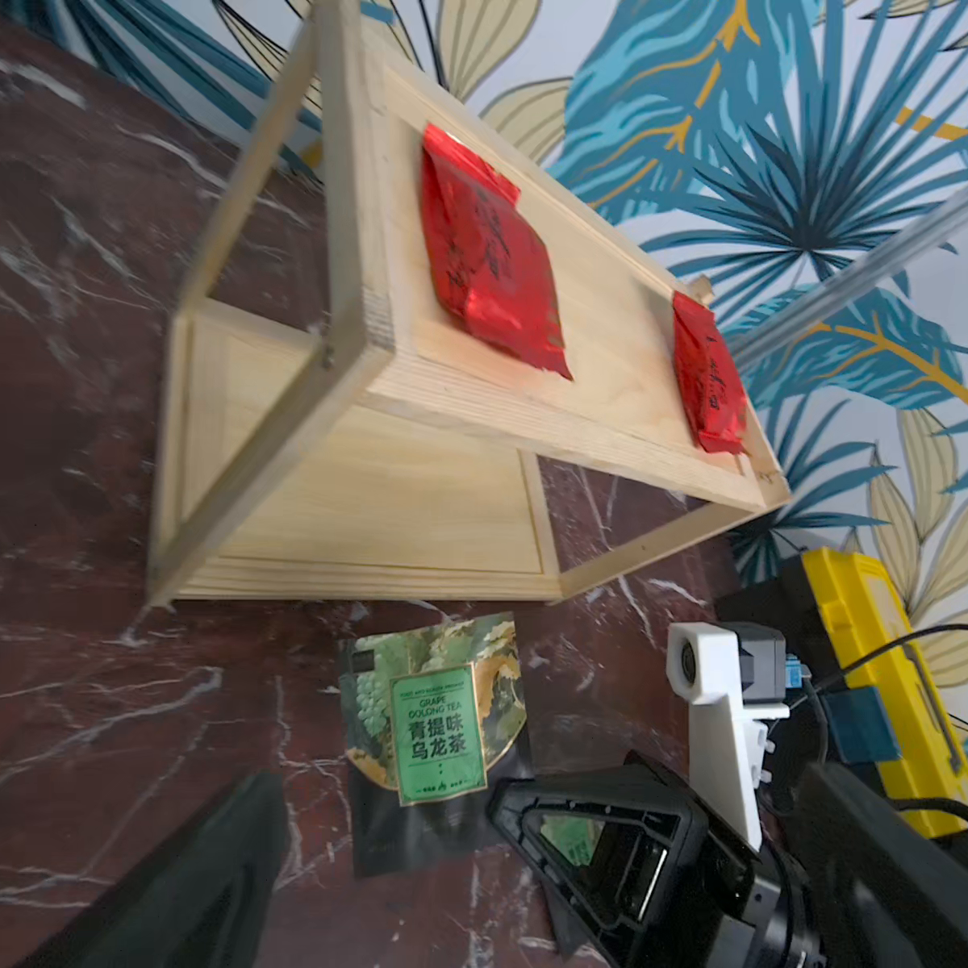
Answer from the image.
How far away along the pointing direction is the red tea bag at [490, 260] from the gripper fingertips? 154 mm
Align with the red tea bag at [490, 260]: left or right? left
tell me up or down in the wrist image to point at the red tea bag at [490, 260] up
